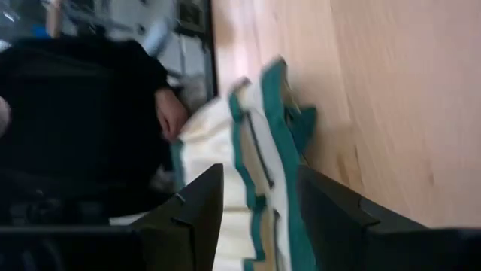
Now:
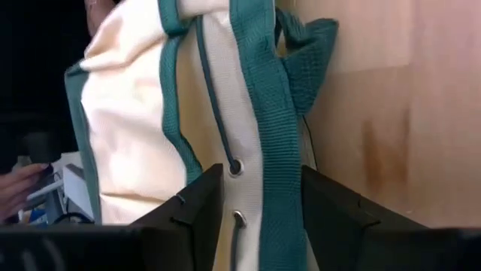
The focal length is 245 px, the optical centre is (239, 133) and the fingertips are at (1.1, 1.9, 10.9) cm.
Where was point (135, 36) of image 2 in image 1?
[216, 122]
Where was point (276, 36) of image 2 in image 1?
[285, 117]
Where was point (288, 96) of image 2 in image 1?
[294, 144]
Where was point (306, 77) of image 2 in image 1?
[300, 134]
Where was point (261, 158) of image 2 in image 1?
[284, 176]
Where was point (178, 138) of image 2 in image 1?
[241, 167]
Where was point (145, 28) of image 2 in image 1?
[222, 118]
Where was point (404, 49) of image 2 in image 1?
[348, 119]
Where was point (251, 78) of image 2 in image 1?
[275, 136]
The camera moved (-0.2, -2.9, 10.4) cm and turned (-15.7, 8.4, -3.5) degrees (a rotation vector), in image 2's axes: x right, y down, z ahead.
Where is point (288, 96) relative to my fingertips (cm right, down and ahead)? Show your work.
Same point in image 1: (294, 144)
Lens distortion: small
Without the rotation = (294, 144) rotated by (15.7, -8.4, 3.5) degrees = (259, 79)
Disparity in x = 259 - 288 = -29 px
Pixels from centre = 259 - 239 = 20 px
Depth = (focal length · move right - pixels from centre · move ahead) / disparity = (245 · (-0.2) - 20 · 10.4) / (-29) = (-49 - 208) / (-29) = -257 / (-29) = 8.9 cm
Right of the camera = (x - centre x) · depth / focal length = (288 - 239) · 8.9 / 245 = 1.8 cm
Down from the camera = (y - centre y) · depth / focal length = (96 - 133) · 8.9 / 245 = -1.3 cm
Offset = (right, down, depth) - fingertips = (1.8, -1.3, 8.9) - (1.1, 1.9, 10.9) = (0.7, -3.2, -2.0) cm
If I closed now, would that point be between the fingertips? no
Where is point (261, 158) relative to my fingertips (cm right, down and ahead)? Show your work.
Same point in image 1: (284, 176)
Lens distortion: small
Without the rotation = (284, 176) rotated by (15.7, -8.4, 3.5) degrees = (247, 110)
Disparity in y = 110 - 158 = -48 px
Pixels from centre = 110 - 133 = -23 px
Depth = (focal length · move down - pixels from centre · move ahead) / disparity = (245 · (-2.9) - (-23) · 10.4) / (-48) = (-710.5 - (-239.2)) / (-48) = -471.3 / (-48) = 9.8 cm
Right of the camera = (x - centre x) · depth / focal length = (261 - 239) · 9.8 / 245 = 0.9 cm
Down from the camera = (y - centre y) · depth / focal length = (158 - 133) · 9.8 / 245 = 1.0 cm
Offset = (right, down, depth) - fingertips = (0.9, 1.0, 9.8) - (1.1, 1.9, 10.9) = (-0.2, -0.9, -1.1) cm
If I closed now, would that point be between the fingertips? maybe
